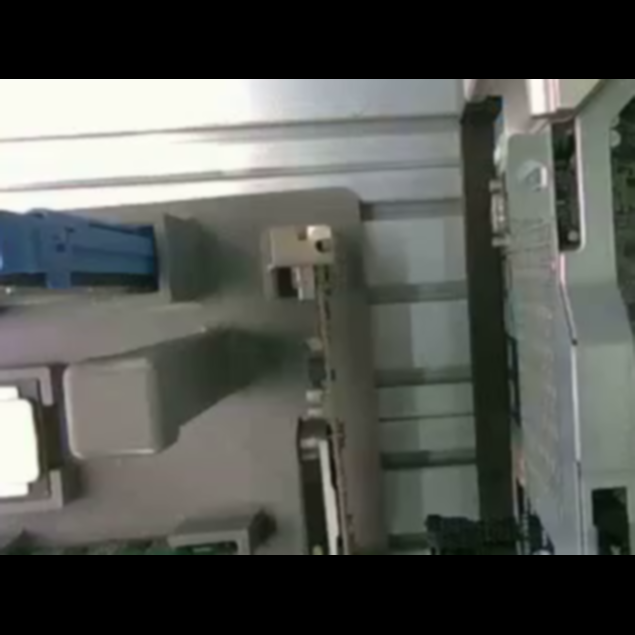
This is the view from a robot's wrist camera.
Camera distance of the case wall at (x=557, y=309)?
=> about 22.2cm
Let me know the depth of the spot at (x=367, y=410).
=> about 37.6cm
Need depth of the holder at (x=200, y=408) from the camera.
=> about 30.5cm
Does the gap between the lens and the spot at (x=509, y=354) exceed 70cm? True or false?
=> false
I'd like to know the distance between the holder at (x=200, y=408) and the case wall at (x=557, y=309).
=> about 14.3cm
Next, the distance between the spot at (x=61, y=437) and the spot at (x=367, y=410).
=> about 14.3cm
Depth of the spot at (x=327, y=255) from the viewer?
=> about 25.8cm
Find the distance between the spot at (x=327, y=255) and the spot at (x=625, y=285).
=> about 16.2cm
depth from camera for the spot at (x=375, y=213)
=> about 37.8cm
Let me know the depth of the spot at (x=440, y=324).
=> about 37.6cm
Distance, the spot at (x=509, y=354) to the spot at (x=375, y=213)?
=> about 9.3cm
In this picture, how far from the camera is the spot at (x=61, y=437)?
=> about 39.2cm
